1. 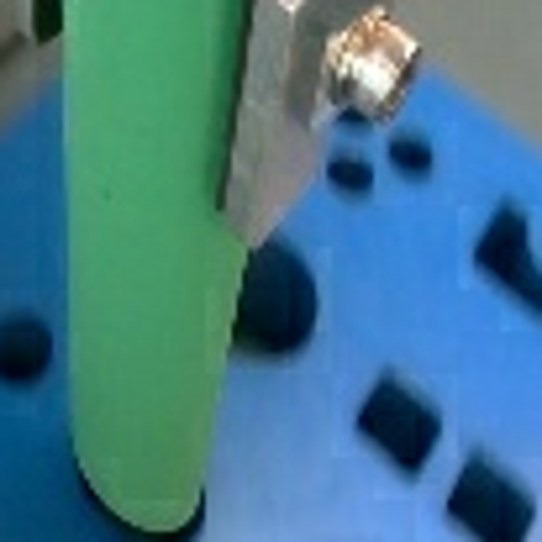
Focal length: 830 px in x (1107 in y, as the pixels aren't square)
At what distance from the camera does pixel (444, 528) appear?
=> It's roughly 265 millimeters from the lens.
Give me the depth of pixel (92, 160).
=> Depth: 150 millimeters.
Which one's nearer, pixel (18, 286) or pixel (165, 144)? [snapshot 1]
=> Pixel (165, 144) is closer.
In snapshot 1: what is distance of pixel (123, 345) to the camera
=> About 179 millimeters.
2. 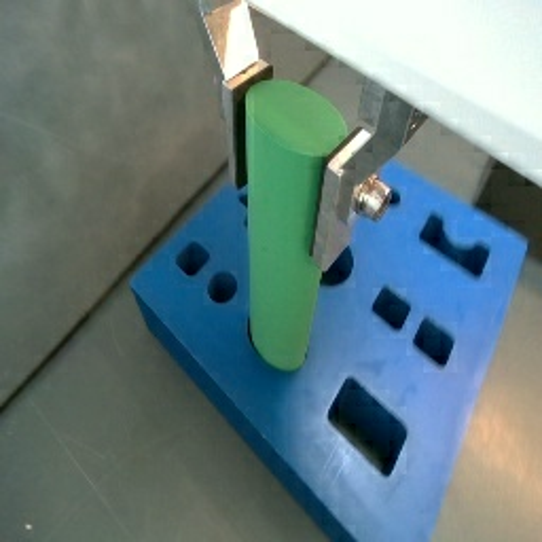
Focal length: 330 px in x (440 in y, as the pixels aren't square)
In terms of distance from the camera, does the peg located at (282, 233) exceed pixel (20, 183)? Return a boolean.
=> false
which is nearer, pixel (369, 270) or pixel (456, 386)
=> Pixel (456, 386) is closest.
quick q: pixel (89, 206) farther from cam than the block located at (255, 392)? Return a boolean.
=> true
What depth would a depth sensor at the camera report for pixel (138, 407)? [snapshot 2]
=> It's about 258 millimeters away.
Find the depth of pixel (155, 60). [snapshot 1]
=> It's 130 millimeters away.
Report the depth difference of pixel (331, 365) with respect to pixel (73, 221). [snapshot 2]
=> I'd say -66 millimeters.
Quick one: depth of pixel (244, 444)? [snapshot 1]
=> Pixel (244, 444) sits about 264 millimeters away.
